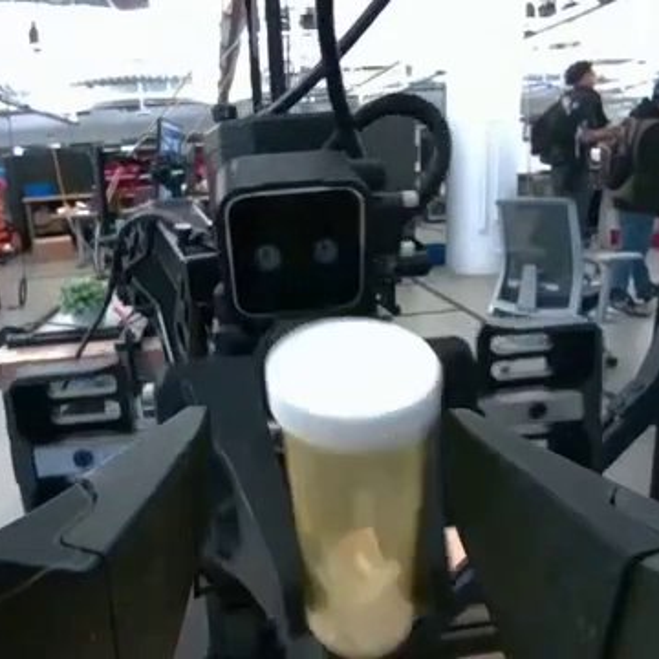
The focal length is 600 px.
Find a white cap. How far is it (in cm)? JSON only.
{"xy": [350, 368], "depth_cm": 10.2}
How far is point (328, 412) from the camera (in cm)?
9.4
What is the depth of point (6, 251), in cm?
497.6
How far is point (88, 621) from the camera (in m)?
0.052
